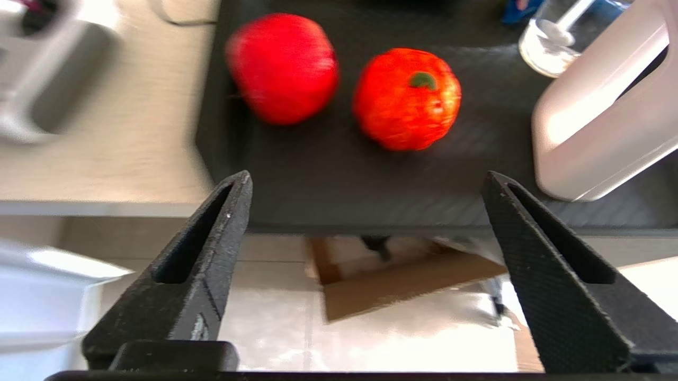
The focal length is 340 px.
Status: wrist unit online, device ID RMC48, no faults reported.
Query: need distance the matt black tray seen at x=318, y=175 to point x=476, y=58
Use mm. A rough figure will do.
Result: They're about 191 mm apart.
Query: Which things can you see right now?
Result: I can see a red round object, an orange-red round object with a green top, a pale container, a clear vessel and a cardboard box.
Query: Does the matt black tray seen at x=318, y=175 lie farther from the camera than point x=448, y=304?
Result: no
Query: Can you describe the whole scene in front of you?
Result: I'm looking down between my two dark gripper fingers at a black surface holding two round, fruit-like objects, one red and one orange-red. A pale container and a clear vessel sit to the right, and a light-coloured surface is on the left. Below the edge, there is an open cardboard box on a pale tiled floor.
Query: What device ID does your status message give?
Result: RMC48
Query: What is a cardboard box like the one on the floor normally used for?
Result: Storing or carrying things
Query: So how far away from us is point x=476, y=58 in this picture? Use mm. A rough figure will do.
Result: 324 mm.
Query: From where this photo was taken, how far away is point x=267, y=263? Use mm. A rough figure will do.
Result: Somewhere near 1107 mm.
